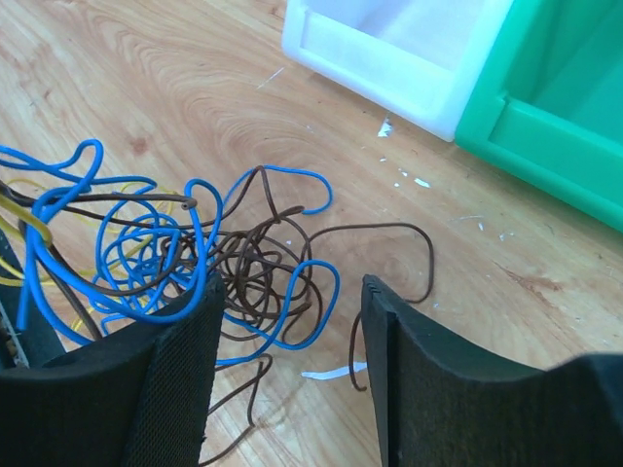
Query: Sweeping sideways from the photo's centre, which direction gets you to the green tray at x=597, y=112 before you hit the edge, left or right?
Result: right
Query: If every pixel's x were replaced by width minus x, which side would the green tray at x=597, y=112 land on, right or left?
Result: left
